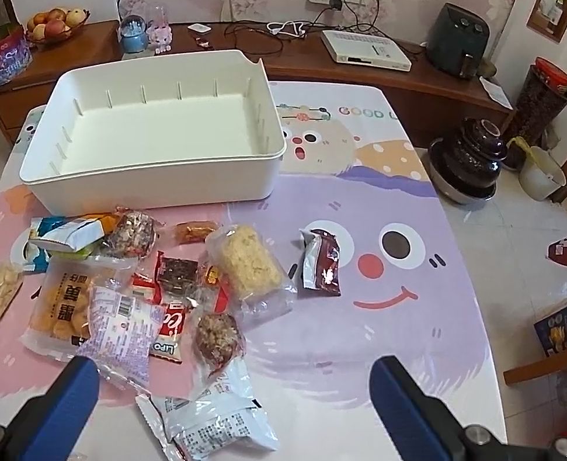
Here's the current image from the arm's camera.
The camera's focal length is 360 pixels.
Question: Which is farther away in this picture, point [496, 30] or point [114, 153]?
Answer: point [496, 30]

Question: Next, the distance between point [351, 165] and point [496, 30]. Measure in centimeters.
Answer: 164.5 centimetres

Question: Is it the case that point [276, 306] is closer to the camera than point [351, 165]? (Y/N)
Answer: Y

Question: Find the distance between point [115, 418] and the camera. Measure in centimeters.
Answer: 28.1 centimetres

Question: Now determine: point [426, 41] or point [61, 52], which is farther from the camera?
Answer: point [426, 41]

Question: Compute the norm of the vector from point [61, 52] to point [276, 306]. Measure in centimeters.
Answer: 120.3 centimetres

